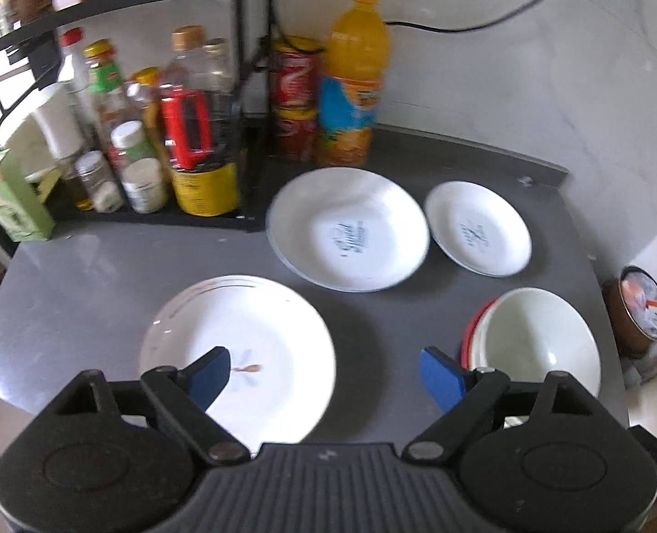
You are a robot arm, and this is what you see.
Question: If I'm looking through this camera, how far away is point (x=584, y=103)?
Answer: about 43.2 cm

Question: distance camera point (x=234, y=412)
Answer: about 31.3 cm

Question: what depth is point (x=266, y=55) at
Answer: about 39.1 cm

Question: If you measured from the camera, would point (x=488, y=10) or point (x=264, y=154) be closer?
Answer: point (x=488, y=10)

